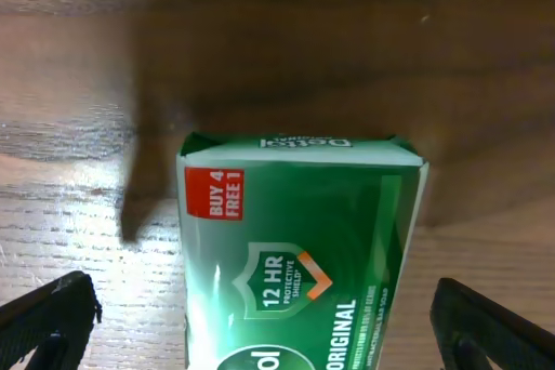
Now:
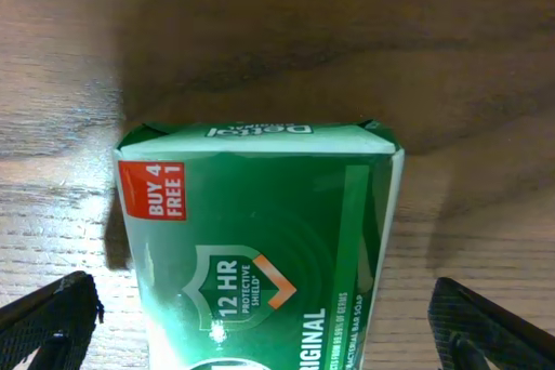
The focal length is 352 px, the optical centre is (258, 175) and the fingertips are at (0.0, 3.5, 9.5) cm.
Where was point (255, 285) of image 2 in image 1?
[296, 278]
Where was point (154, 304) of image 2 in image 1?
[203, 295]
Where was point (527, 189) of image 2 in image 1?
[526, 199]
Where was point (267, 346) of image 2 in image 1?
[303, 334]
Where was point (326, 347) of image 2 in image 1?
[353, 335]
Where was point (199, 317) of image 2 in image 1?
[245, 307]
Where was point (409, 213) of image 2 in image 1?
[422, 217]
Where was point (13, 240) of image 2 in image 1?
[56, 237]
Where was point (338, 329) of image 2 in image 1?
[365, 318]
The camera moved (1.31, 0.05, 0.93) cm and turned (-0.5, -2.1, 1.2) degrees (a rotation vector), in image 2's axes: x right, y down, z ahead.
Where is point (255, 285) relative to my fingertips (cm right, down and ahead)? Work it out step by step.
Match in image 1: (296, 278)
Lens distortion: small
With the camera's turn undone = (296, 278) rotated by (0.5, 2.1, -1.2) degrees = (311, 274)
Disparity in x = 311 - 255 = 56 px
Pixels from centre = 311 - 258 = 53 px
Depth = (focal length × move right - pixels from centre × move ahead) / disparity = (352 × 1.31 - 53 × 0.93) / 56 = (461.12 - 49.29) / 56 = 411.83 / 56 = 7.4 cm
Right of the camera = (x - centre x) × depth / focal length = (255 - 258) × 7.4 / 352 = -0.1 cm
Down from the camera = (y - centre y) × depth / focal length = (285 - 175) × 7.4 / 352 = 2.3 cm
From the fingertips = (right, down, depth) - fingertips = (-0.1, 2.3, 7.4) - (0.0, 3.5, 9.5) = (-0.1, -1.2, -2.1) cm
Between the fingers? no
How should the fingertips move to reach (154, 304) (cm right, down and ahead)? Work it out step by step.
Match in image 1: (203, 295)
Lens distortion: small
With the camera's turn undone = (203, 295) rotated by (0.5, 2.1, -1.2) degrees = (219, 292)
Disparity in x = 219 - 154 = 65 px
Pixels from centre = 219 - 258 = -39 px
Depth = (focal length × move right - pixels from centre × move ahead) / disparity = (352 × 1.31 - (-39) × 0.93) / 65 = (461.12 - (-36.27)) / 65 = 497.39 / 65 = 7.7 cm
Right of the camera = (x - centre x) × depth / focal length = (154 - 258) × 7.7 / 352 = -2.3 cm
Down from the camera = (y - centre y) × depth / focal length = (304 - 175) × 7.7 / 352 = 2.8 cm
From the fingertips = (right, down, depth) - fingertips = (-2.3, 2.8, 7.7) - (0.0, 3.5, 9.5) = (-2.3, -0.7, -1.8) cm
Between the fingers? maybe
